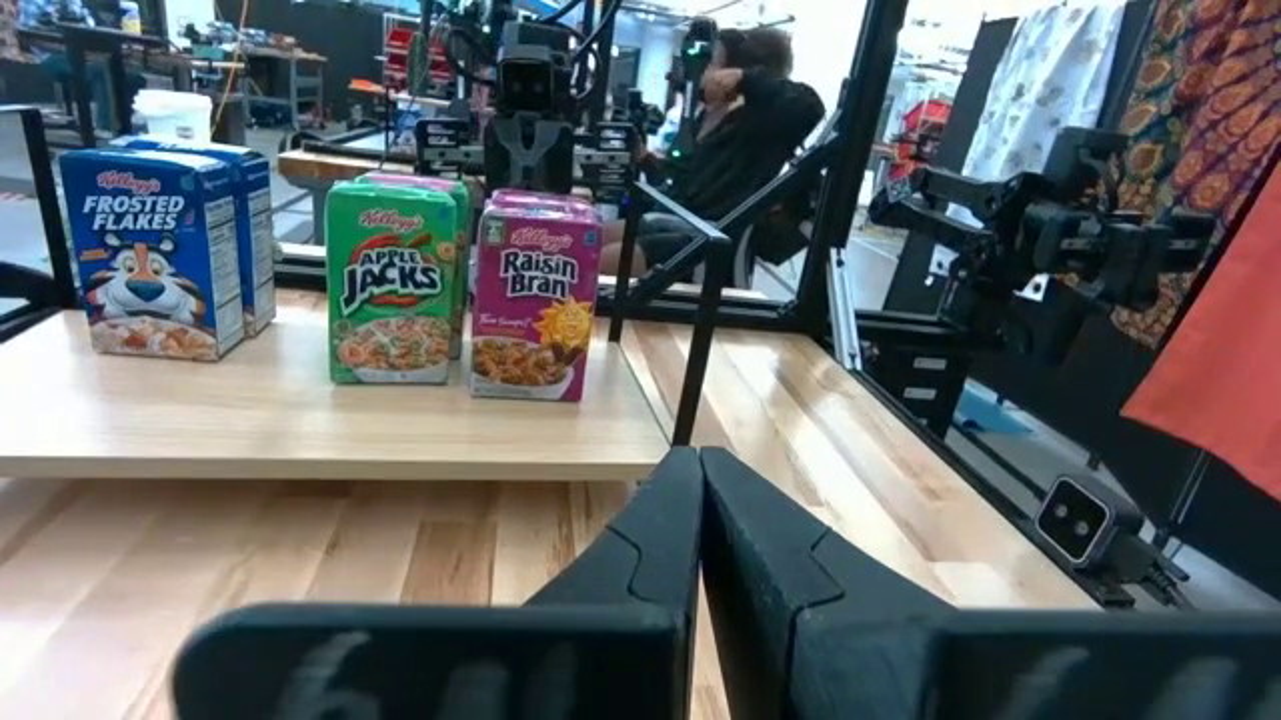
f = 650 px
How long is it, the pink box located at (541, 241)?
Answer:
4.9 inches.
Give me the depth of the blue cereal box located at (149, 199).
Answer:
14.7 inches.
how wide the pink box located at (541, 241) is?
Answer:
2.9 inches.
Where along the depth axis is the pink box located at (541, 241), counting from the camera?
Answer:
15.4 inches.
